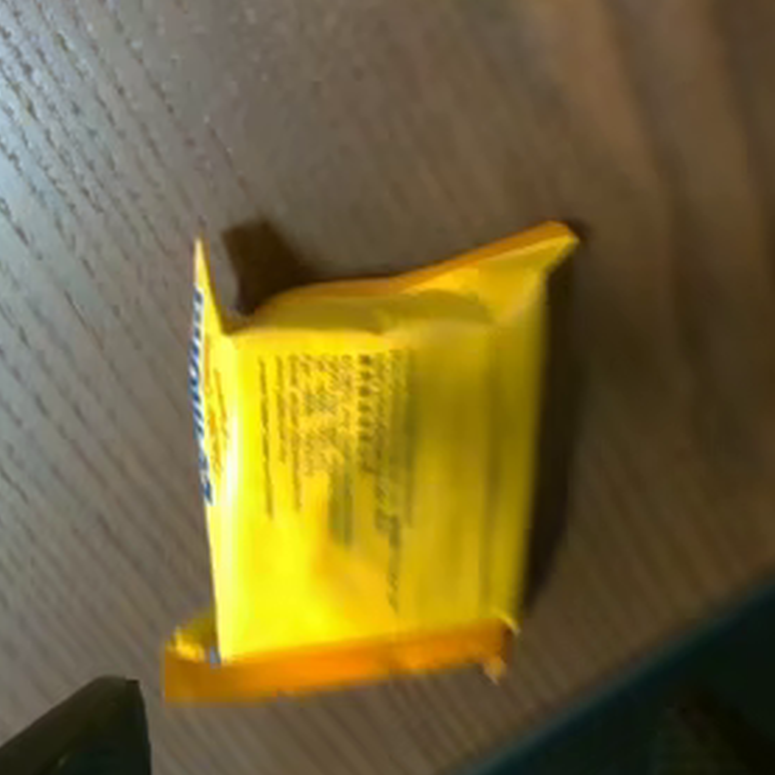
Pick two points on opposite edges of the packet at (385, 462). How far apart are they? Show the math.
Real size ≈ 5.2 cm
Opposite edges: (200, 448), (537, 475)
Apparent size = sqrt((537 - 200)^2 + (475 - 448)^2) = 338 px
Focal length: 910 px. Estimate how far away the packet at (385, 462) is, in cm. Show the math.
Depth = focal length * real size / apparent size = 910 * 5.2 / 338 = 14.0 cm
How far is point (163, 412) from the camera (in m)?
0.155
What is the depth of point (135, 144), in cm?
14.0
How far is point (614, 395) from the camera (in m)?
0.161
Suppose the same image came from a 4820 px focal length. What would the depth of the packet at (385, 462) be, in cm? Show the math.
Depth = focal length * real size / apparent size = 4820 * 5.2 / 338 = 74.2 cm
